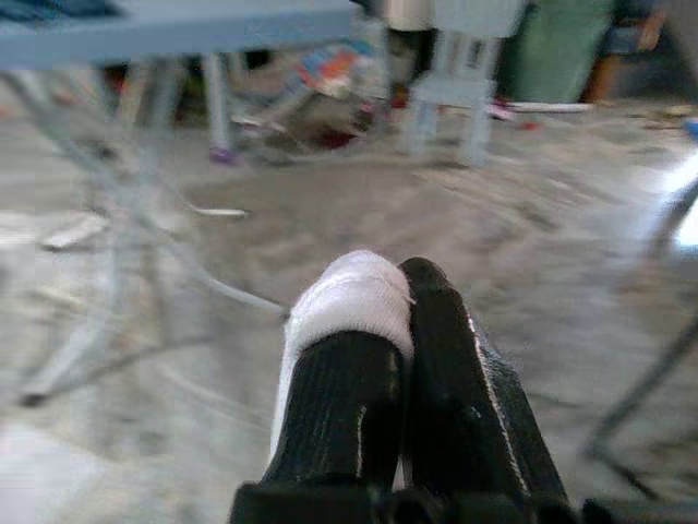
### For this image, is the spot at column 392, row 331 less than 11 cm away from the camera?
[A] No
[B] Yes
[B] Yes

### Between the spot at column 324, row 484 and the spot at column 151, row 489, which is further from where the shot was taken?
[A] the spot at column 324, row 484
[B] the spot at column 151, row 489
[B] the spot at column 151, row 489

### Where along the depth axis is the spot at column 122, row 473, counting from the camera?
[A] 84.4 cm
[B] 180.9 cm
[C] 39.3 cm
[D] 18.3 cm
[A] 84.4 cm

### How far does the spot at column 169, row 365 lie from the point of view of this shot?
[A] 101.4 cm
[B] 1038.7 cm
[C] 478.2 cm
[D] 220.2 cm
[A] 101.4 cm

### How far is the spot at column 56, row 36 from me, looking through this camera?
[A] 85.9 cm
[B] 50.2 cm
[B] 50.2 cm

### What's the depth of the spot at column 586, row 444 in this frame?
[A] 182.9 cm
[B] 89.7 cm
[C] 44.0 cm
[B] 89.7 cm

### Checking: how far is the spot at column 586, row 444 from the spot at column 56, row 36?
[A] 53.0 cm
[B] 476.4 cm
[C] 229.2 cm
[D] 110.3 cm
[D] 110.3 cm

